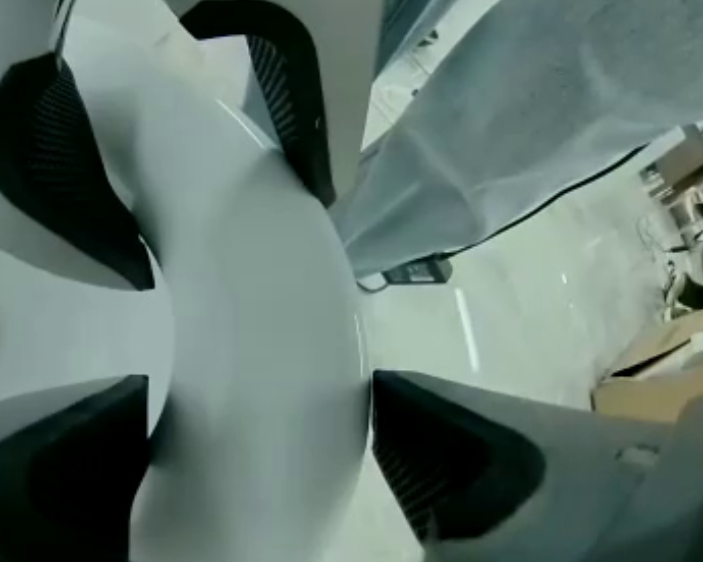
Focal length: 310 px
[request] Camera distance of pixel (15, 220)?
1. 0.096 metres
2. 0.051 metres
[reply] 2. 0.051 metres
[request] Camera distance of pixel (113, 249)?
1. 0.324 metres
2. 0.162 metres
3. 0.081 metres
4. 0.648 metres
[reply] 3. 0.081 metres
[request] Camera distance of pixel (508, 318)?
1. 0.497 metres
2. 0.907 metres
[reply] 2. 0.907 metres
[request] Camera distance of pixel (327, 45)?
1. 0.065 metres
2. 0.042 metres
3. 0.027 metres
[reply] 1. 0.065 metres
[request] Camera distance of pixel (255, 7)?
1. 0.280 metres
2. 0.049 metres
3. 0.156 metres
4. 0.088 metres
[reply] 2. 0.049 metres
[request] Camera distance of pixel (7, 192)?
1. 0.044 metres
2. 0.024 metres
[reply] 1. 0.044 metres
